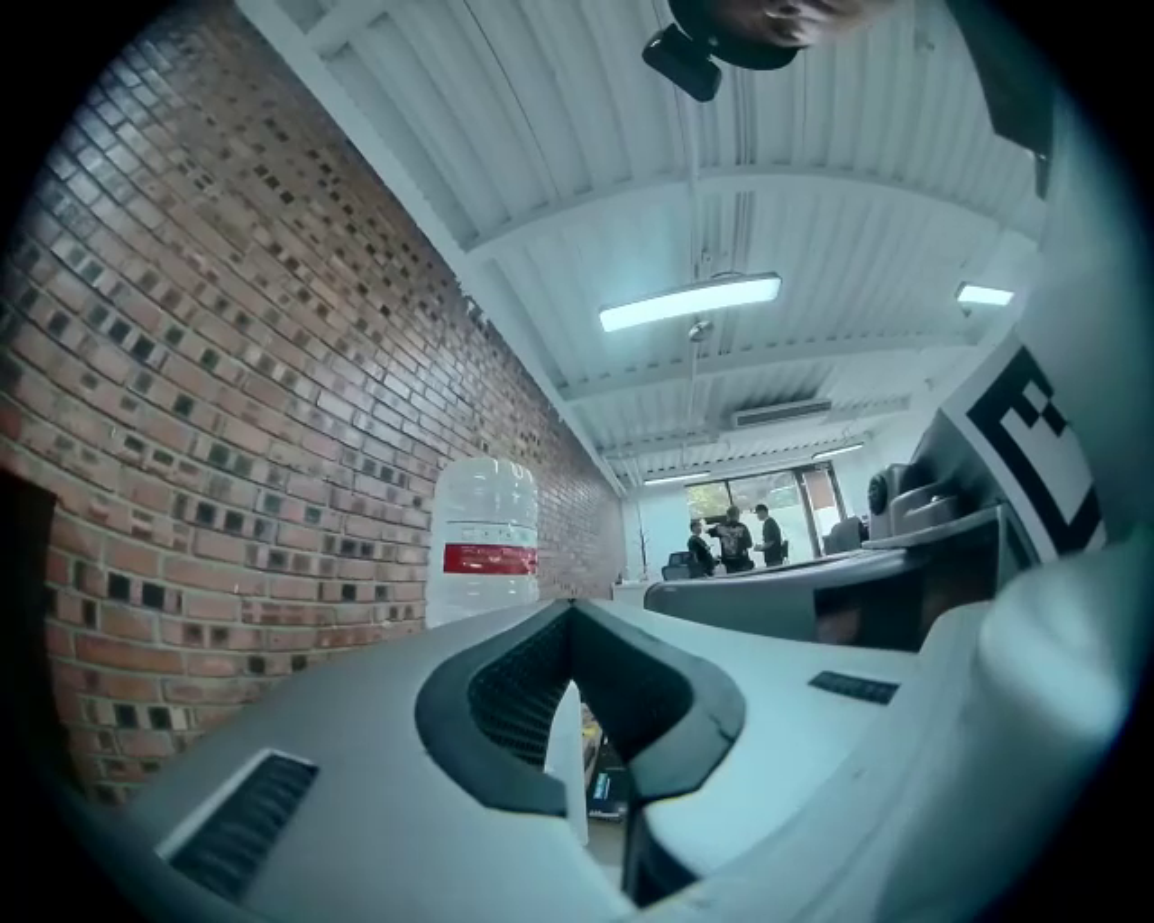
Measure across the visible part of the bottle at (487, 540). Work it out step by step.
Actual size ≈ 21.1 cm
Opposite edges: (431, 542), (536, 540)
Size in the image = √((536 − 431)² + (542 − 540)²) = 105 px
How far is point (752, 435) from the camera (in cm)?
338.4
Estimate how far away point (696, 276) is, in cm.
164.5
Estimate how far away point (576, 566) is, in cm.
224.7
